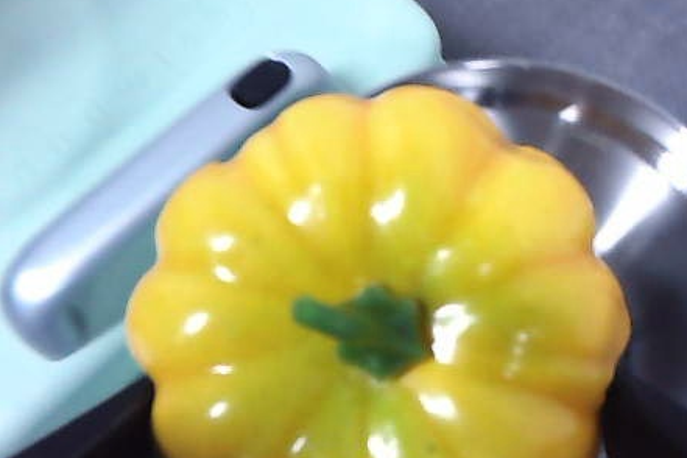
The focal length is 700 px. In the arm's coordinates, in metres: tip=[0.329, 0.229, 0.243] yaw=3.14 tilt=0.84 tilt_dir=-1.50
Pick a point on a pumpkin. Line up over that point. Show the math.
Pumpkin: at (377, 327)
Where the gripper would land: (388, 392)
Gap right in the picture ~ 0.000 m
Gap up in the picture ~ 0.003 m
Picture right, in the arm's axes = (cos(yaw), sin(yaw)) = (cos(3.14), sin(3.14)) = (-1.000, 0.002)
Picture up, in the arm's axes = (-sin(yaw), cos(yaw)) = (-0.002, -1.000)
Move = gap right * picture right + gap up * picture up = 0.000 * (-1.000, 0.002) + 0.003 * (-0.002, -1.000) = (0.000, -0.003) m
Goal = tip + move = (0.329, 0.229) + (0.000, -0.003) = (0.329, 0.226) m
Distance to move = sqrt(0.000**2 + (-0.003)**2) = 0.003 m
Lined up before moving (within 0.02 m)? 0.003 < 0.02, so yes
